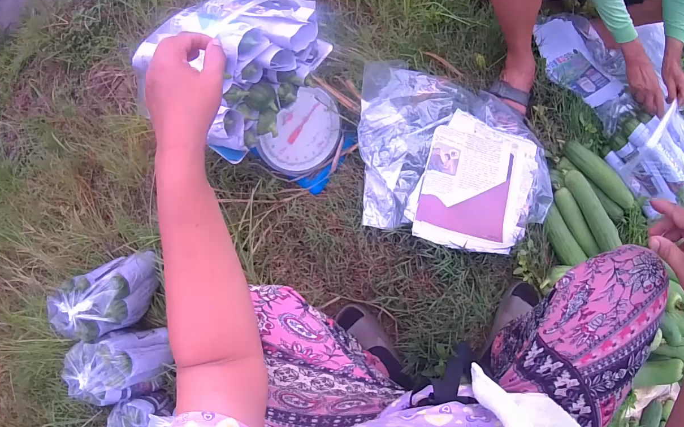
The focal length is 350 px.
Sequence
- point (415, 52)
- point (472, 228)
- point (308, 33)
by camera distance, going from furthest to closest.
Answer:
point (415, 52), point (472, 228), point (308, 33)

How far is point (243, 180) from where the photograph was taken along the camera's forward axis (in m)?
0.837

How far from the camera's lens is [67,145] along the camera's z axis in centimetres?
94.4

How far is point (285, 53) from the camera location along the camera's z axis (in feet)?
1.678

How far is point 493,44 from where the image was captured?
786 mm

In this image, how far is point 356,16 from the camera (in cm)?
88.6

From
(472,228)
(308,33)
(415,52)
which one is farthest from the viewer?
(415,52)

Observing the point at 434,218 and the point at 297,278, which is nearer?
the point at 434,218

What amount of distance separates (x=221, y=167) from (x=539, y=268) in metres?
0.793

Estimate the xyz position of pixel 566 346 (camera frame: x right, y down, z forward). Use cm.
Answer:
(26.5, 15.2, 32.4)

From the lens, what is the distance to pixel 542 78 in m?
0.744

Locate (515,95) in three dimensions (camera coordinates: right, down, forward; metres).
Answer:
(0.422, -0.298, 0.744)

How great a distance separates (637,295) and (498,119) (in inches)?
23.16

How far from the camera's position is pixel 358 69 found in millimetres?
779

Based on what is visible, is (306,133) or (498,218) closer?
(498,218)

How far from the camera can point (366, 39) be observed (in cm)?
83.5

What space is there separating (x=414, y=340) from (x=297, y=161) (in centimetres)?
46.7

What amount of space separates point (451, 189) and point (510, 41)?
1.314 ft

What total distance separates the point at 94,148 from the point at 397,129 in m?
0.980

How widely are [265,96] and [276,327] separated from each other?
0.356m

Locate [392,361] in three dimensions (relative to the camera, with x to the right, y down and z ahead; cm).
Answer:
(10.1, 29.4, 64.1)

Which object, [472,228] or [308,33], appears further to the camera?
[472,228]

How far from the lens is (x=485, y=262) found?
690 mm
